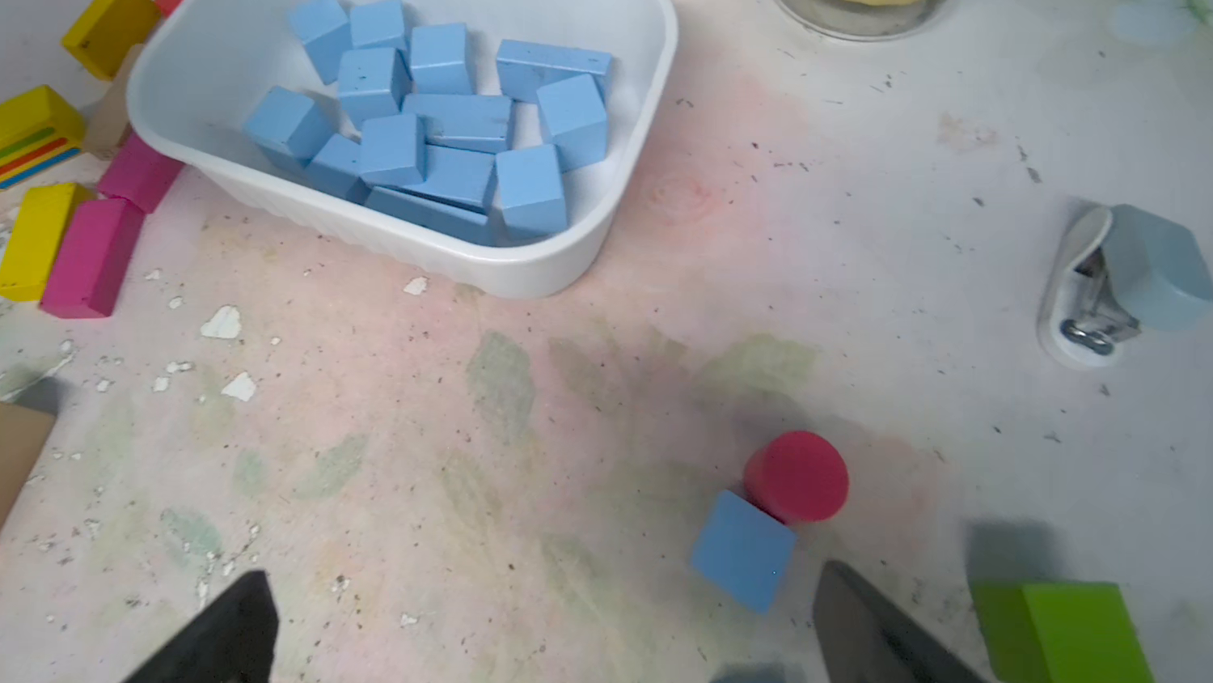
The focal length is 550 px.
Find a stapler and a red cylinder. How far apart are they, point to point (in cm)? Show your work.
Stapler: pixel (1125, 286), depth ≈ 20.9 cm
Red cylinder: pixel (798, 477), depth ≈ 20.0 cm
Gap across the image ≈ 14.6 cm
Depth gap = 20.9 - 20.0 = 0.9 cm
Distance = √(gap across the image² + depth gap²) = √(14.6² + 0.9²) = 14.6 cm
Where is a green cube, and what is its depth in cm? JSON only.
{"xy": [1067, 638], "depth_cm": 17.6}
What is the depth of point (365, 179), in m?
0.276
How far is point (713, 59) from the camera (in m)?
0.323
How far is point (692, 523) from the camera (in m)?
0.225
